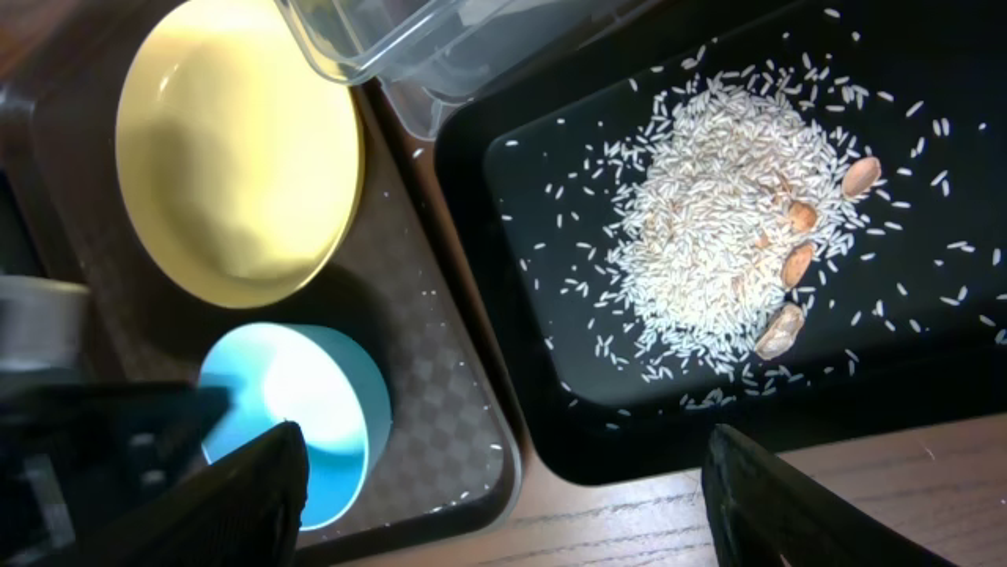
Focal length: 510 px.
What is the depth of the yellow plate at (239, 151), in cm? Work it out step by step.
True size ≈ 17.7 cm
Opposite edges: (142, 48), (325, 262)
Size in the image = sqrt((325 - 142)^2 + (262 - 48)^2) = 282 px
Depth = focal length * true size / size in the image = 510 * 17.7 / 282 = 32.0 cm
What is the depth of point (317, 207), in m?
0.307
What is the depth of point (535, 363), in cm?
27.3
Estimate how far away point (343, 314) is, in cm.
31.3
